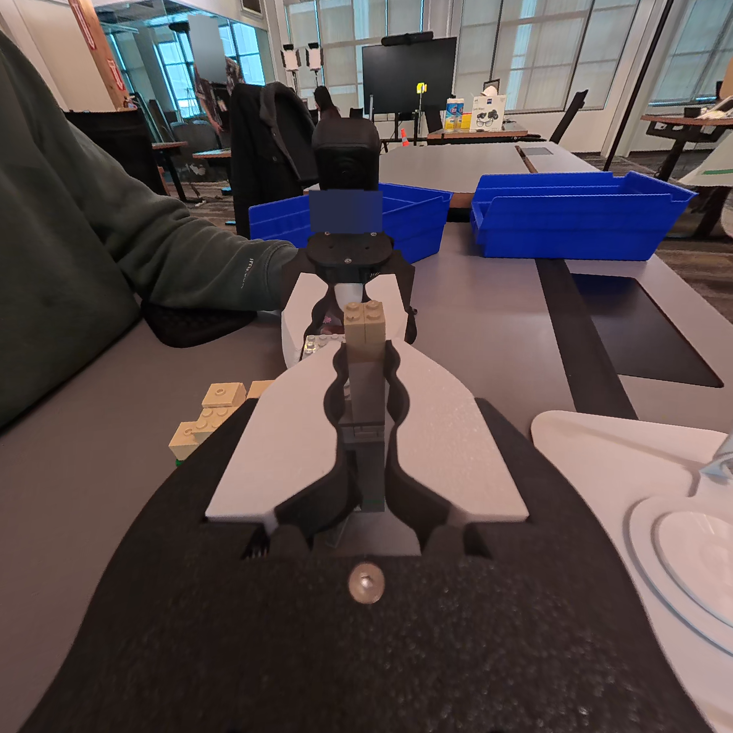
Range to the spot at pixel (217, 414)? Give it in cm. That's 16.3 centimeters.
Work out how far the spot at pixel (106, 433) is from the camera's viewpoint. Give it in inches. Somewhere near 11.1 inches.
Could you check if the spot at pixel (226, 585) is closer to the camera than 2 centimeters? No.
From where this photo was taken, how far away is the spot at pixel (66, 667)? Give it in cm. I'd estimate 4.4 centimeters.
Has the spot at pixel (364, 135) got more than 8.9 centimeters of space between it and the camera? Yes.
